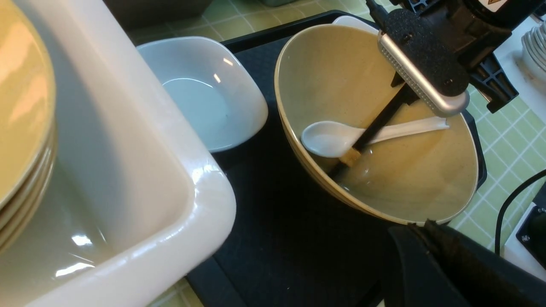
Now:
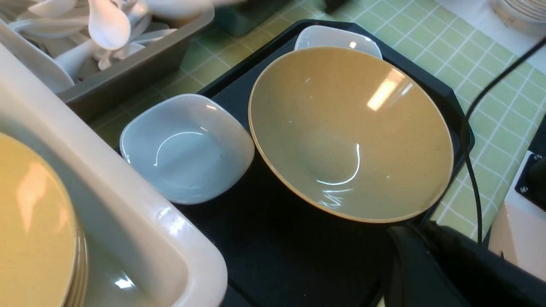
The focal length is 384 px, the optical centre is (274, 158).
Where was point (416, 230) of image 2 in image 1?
on the gripper
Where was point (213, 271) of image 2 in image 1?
[221, 205]
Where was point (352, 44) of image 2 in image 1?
hidden
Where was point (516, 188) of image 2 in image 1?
[517, 235]
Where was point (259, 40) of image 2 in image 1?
[290, 17]
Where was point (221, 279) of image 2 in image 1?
[228, 216]
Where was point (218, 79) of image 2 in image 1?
[239, 38]
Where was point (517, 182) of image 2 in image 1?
[519, 229]
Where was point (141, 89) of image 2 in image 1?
[155, 23]
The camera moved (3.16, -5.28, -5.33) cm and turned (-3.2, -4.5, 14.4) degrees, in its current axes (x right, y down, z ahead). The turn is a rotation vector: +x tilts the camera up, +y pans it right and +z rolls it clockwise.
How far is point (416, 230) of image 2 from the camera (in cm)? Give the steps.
Match in image 1: it moves with the camera, so can't triangulate
Depth ~ 11.1 cm
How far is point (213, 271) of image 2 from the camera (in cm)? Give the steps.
Match in image 1: (221, 205)
Lens distortion: small
With the camera's turn undone = (221, 205) rotated by (3.2, 4.5, -14.4) degrees = (262, 191)
Shift in y = 191 - 271 = -80 px
Pixels from centre = 191 - 158 = 33 px
Depth = (focal length * move down - pixels from centre * move ahead) / shift = (384 * (-5.28) - 33 * (-5.33)) / (-80) = (-2027.52 - (-175.89)) / (-80) = -1851.63 / (-80) = 23.1 cm
